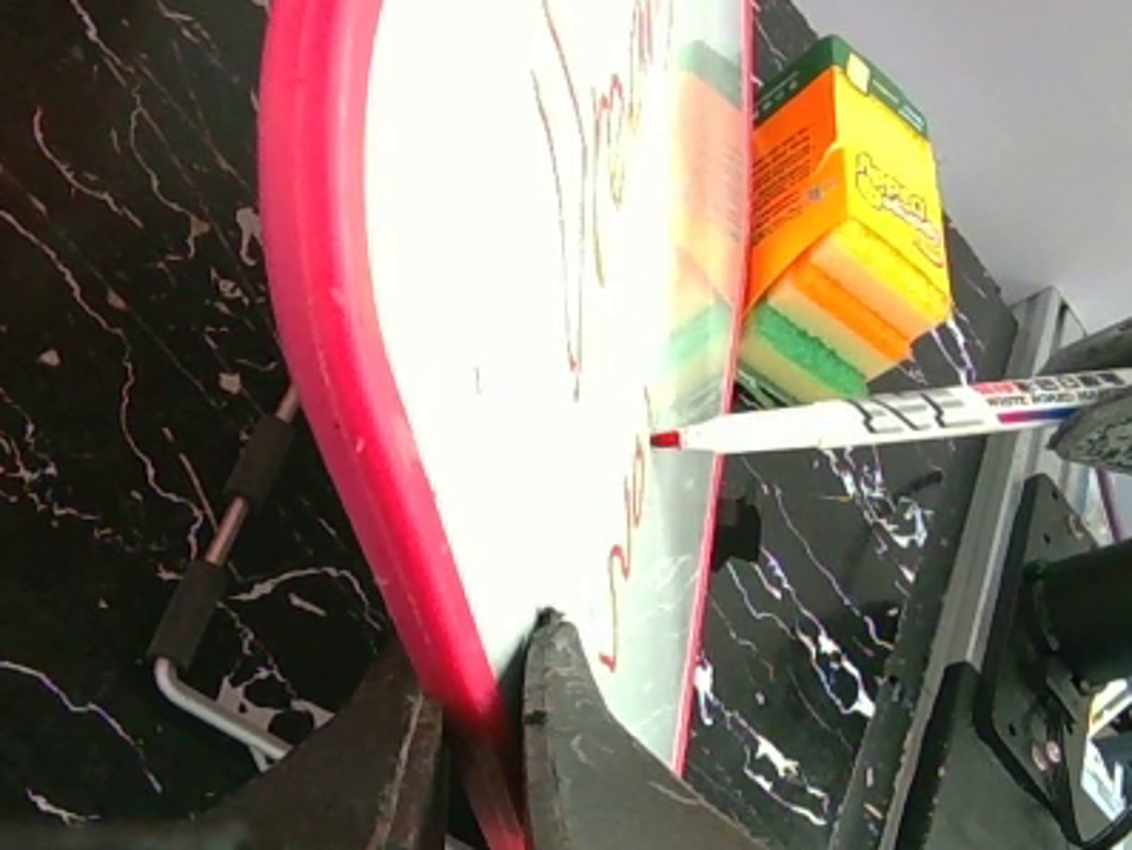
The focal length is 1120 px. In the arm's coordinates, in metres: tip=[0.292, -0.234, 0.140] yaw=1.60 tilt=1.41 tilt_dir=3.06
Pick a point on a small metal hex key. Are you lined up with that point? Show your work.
Small metal hex key: pixel (218, 717)
Going straight down, the gripper lands at: (477, 650)
Gap right in the image ~ 0.019 m (measured in the arm's xy plane; from this camera angle, the point appears left of the landing spot)
Gap up in the image ~ 0.029 m (measured in the arm's xy plane; from this camera angle, the point appears below the landing spot)
Image right, in the arm's axes = (cos(yaw), sin(yaw)) = (cos(1.60), sin(1.60)) = (-0.029, 1.000)
Image up, in the arm's axes = (-sin(yaw), cos(yaw)) = (-1.000, -0.029)
Move = gap right * image right + gap up * image up = 0.019 * (-0.029, 1.000) + 0.029 * (-1.000, -0.029) = (-0.030, 0.018) m
Target = tip + move = (0.292, -0.234) + (-0.030, 0.018) = (0.262, -0.216) m
Distance to move = sqrt((-0.030)**2 + 0.018**2) = 0.035 m
Lined up (within 0.02 m)? 0.035 >= 0.02, so no
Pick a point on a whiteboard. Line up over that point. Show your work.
Whiteboard: pixel (517, 241)
Going straight down, the gripper lands at: (477, 650)
Gap right in the image ~ -0.024 m (measured in the arm's xy plane; from this camera angle, the point appears right of the landing spot)
Gap up in the image ~ 0.031 m
Image right, in the arm's axes = (cos(yaw), sin(yaw)) = (cos(1.60), sin(1.60)) = (-0.029, 1.000)
Image up, in the arm's axes = (-sin(yaw), cos(yaw)) = (-1.000, -0.029)
Move = gap right * image right + gap up * image up = -0.024 * (-0.029, 1.000) + 0.031 * (-1.000, -0.029) = (-0.030, -0.025) m
Target = tip + move = (0.292, -0.234) + (-0.030, -0.025) = (0.262, -0.259) m
Distance to move = sqrt((-0.030)**2 + (-0.025)**2) = 0.039 m
Lined up before the move (within 0.02 m)? 0.039 >= 0.02, so no
